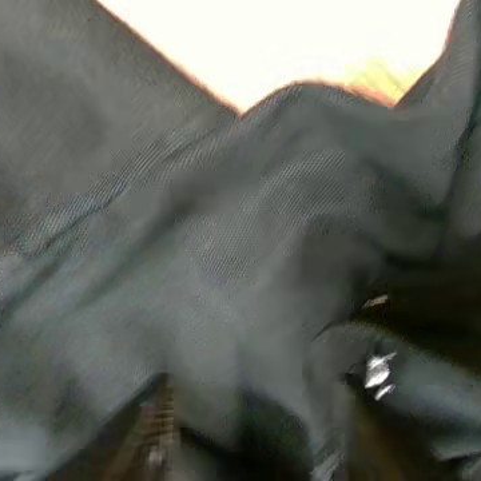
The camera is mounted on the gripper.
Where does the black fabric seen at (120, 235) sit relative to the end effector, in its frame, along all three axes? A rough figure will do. The move is 4 centimeters left, 2 centimeters up and 4 centimeters forward.
